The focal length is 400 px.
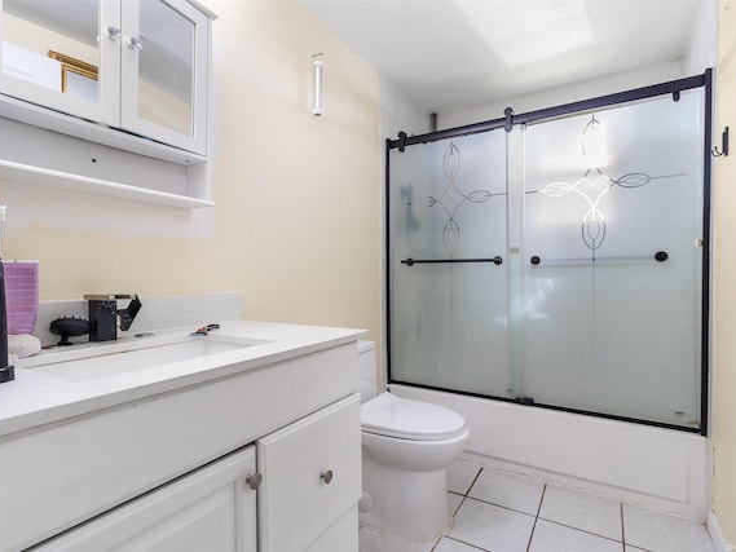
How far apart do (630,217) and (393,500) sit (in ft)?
5.42

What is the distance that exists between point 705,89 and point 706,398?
4.24 feet

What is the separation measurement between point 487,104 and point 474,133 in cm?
82

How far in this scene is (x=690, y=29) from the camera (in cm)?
205

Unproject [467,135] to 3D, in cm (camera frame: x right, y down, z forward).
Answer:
(58, -82, 235)

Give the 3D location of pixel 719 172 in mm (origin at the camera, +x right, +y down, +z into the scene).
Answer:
(1350, -397, 1576)

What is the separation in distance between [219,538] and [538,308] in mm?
1837

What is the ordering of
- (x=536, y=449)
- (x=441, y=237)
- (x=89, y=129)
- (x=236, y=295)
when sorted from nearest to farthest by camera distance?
(x=89, y=129) → (x=236, y=295) → (x=536, y=449) → (x=441, y=237)

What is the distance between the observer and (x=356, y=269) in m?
2.29

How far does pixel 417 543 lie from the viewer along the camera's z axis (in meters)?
1.56

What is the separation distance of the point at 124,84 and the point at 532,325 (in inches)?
79.4

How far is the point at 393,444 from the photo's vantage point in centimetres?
155

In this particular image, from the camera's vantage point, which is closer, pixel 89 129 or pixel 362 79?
pixel 89 129

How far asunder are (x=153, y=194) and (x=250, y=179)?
497 millimetres

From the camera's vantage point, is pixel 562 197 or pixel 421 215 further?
pixel 421 215

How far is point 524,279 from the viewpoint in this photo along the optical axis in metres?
2.17

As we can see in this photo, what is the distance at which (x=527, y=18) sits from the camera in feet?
6.38

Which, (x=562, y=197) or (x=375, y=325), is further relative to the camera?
(x=375, y=325)

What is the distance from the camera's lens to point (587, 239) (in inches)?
79.0

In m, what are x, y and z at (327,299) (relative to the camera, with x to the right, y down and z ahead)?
(-0.20, 0.12, 2.04)

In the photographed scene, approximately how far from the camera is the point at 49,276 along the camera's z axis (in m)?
1.05

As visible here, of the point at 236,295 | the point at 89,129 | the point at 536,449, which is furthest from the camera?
the point at 536,449

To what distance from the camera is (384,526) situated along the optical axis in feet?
5.41
